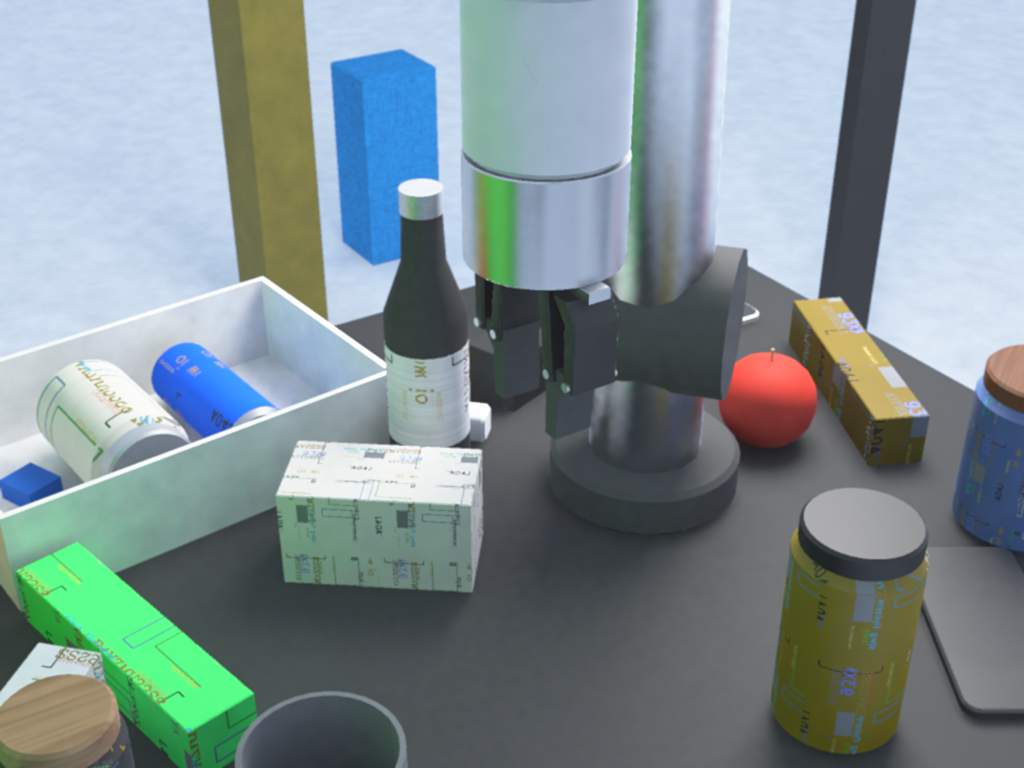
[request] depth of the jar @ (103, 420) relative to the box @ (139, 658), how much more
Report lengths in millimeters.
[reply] 159 mm
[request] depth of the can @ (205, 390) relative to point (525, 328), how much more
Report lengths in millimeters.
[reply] 374 mm
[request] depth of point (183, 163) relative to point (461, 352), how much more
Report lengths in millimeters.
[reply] 2441 mm
